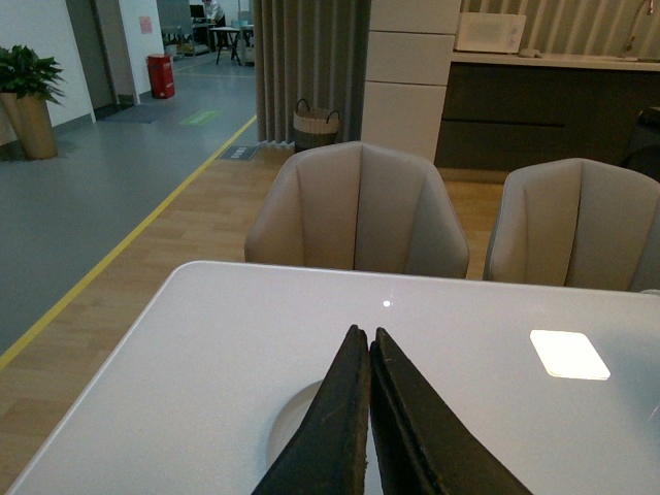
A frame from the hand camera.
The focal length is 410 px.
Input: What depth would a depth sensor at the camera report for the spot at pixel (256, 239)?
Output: Roughly 84.8 centimetres
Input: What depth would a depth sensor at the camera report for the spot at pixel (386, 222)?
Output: Roughly 89.5 centimetres
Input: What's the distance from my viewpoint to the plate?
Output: Roughly 48.4 centimetres
